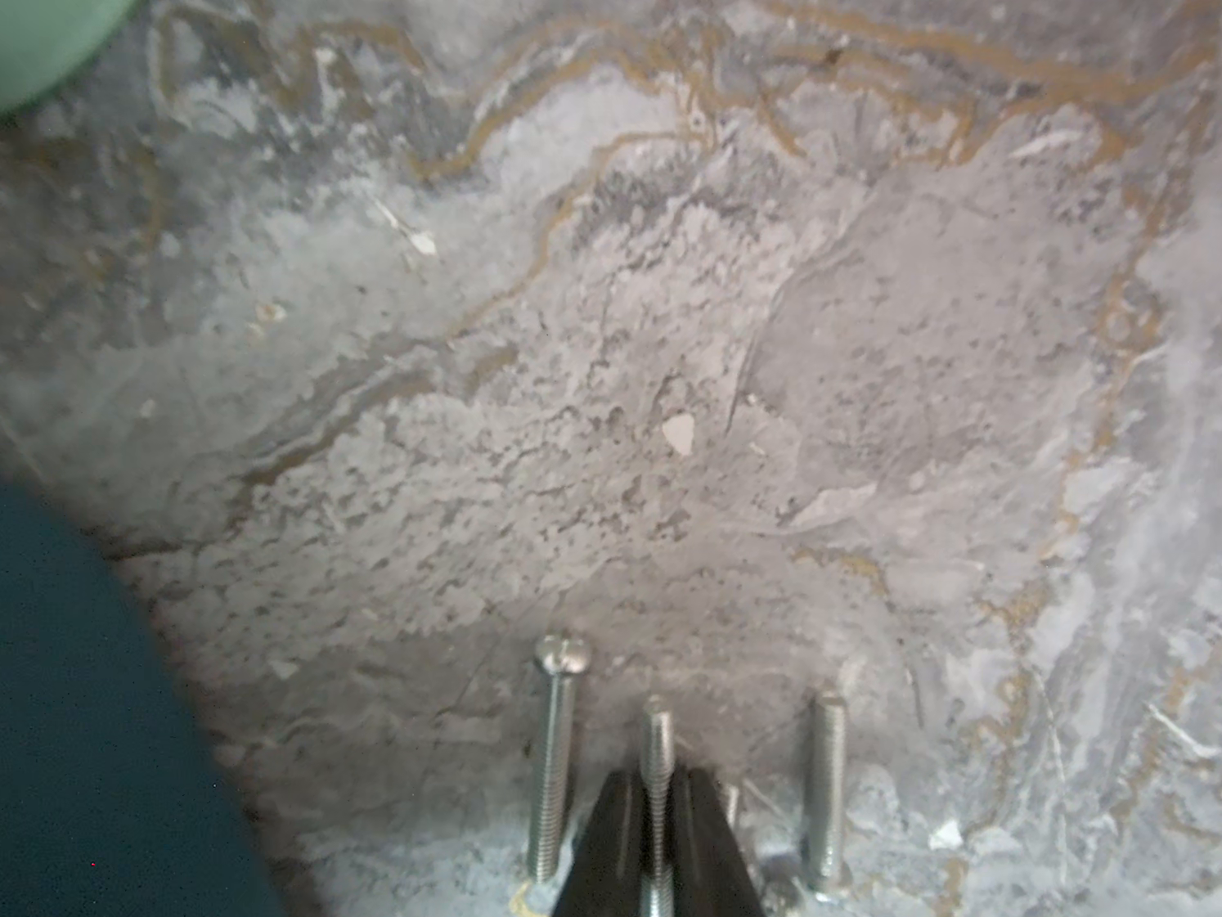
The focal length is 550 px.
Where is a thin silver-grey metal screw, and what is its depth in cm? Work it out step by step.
Pixel: (559, 652)
Edges: (531, 877), (565, 636)
Apparent size = √((565 - 531)² + (877 - 636)²) = 243 px
Physical size ≈ 4.4 cm
Depth = focal length · physical size / apparent size = 550 · 4.4 / 243 = 10.0 cm
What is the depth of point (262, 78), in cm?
7.7
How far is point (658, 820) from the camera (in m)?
0.09
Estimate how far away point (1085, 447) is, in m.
0.09
